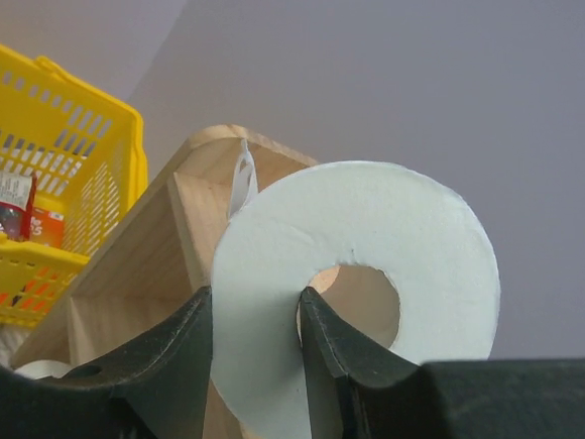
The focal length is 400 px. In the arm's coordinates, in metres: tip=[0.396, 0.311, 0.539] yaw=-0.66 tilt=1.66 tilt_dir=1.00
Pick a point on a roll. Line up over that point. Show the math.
Roll: pixel (372, 214)
Spot straight below the gripper: (256, 296)
Gap right in the image ≈ 0.009 m
Gap up in the image ≈ 0.010 m
Image right, in the arm's axes = (cos(yaw), sin(yaw)) = (cos(-0.66), sin(-0.66)) = (0.790, -0.613)
Image up, in the arm's axes = (-sin(yaw), cos(yaw)) = (0.613, 0.790)
Move = gap right * image right + gap up * image up = 0.009 * (0.790, -0.613) + 0.010 * (0.613, 0.790) = (0.013, 0.002) m
Goal = tip + move = (0.396, 0.311) + (0.013, 0.002) = (0.409, 0.313) m
Distance to move = sqrt(0.013^2 + 0.002^2) = 0.013 m
Already lined up (within 0.02 m)? 0.013 < 0.02, so yes
